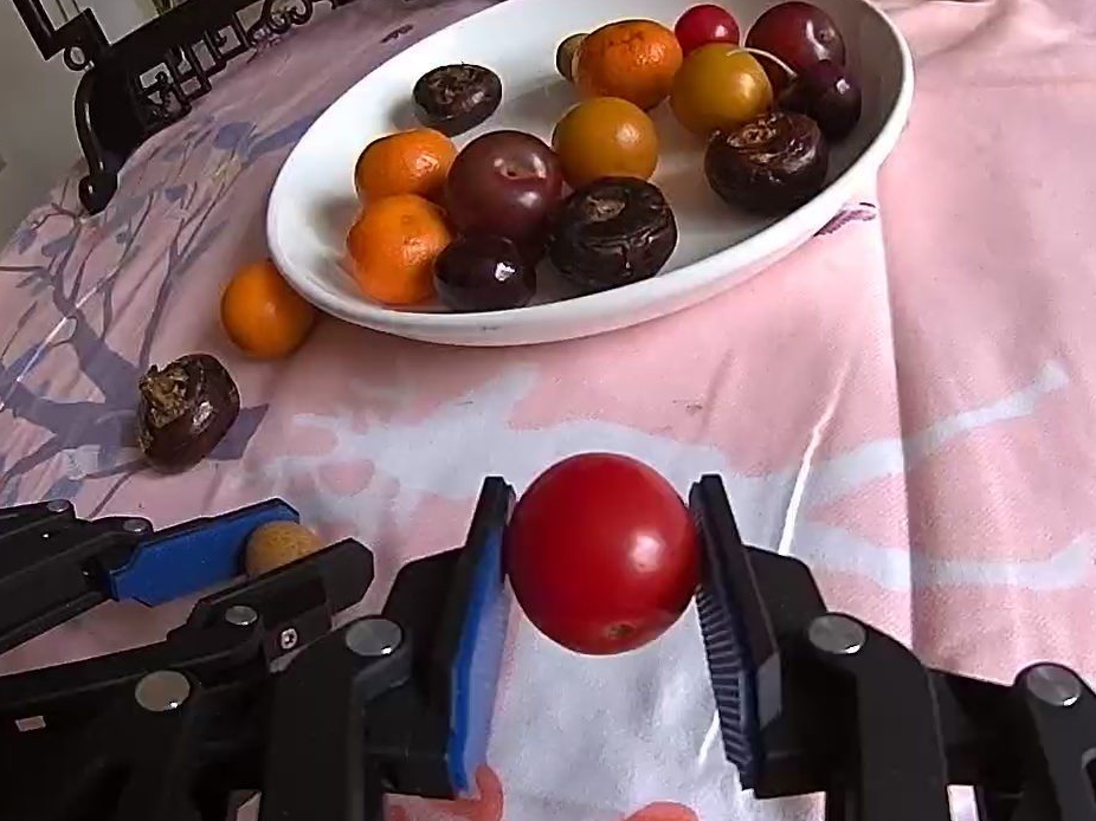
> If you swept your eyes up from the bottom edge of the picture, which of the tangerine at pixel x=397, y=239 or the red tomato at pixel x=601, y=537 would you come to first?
the red tomato
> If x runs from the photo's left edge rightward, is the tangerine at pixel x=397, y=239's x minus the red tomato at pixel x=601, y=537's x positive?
no
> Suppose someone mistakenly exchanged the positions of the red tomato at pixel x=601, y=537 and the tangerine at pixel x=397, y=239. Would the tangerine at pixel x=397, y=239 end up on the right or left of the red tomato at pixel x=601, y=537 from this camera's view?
right
